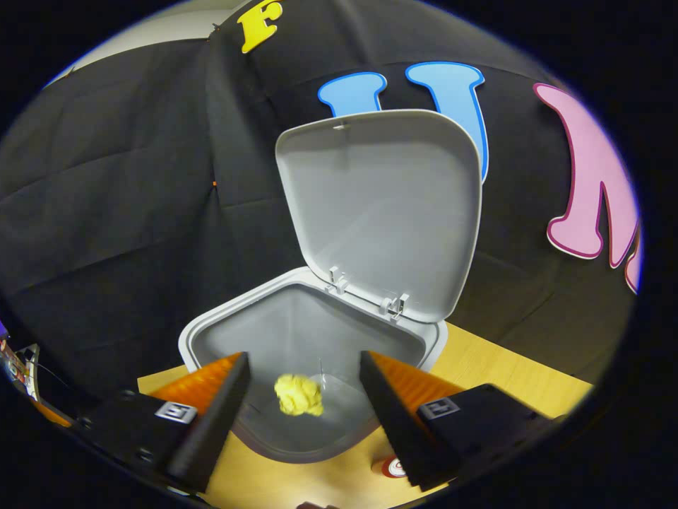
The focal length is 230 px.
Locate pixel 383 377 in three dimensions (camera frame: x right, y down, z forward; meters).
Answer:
(0.028, 0.075, 0.106)

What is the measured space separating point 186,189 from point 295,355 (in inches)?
28.77

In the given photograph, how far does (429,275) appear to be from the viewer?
19.3 centimetres

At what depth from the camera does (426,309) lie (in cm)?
21.2

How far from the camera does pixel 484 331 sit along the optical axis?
443 millimetres

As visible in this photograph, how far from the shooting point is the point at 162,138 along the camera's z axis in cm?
50.8

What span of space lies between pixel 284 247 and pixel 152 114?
2.613 feet

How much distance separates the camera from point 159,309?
0.770m

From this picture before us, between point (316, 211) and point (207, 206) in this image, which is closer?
point (316, 211)

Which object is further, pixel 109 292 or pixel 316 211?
pixel 109 292

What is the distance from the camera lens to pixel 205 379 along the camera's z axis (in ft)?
0.290

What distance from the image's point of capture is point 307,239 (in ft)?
1.017

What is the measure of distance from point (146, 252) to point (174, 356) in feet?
2.128

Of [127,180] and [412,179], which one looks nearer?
[412,179]

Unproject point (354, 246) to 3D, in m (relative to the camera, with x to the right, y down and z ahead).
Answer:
(0.018, -0.010, 0.248)

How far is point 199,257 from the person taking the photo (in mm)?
770

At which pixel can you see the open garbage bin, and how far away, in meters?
[216, 331], 0.225 meters

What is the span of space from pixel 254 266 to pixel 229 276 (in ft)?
0.394
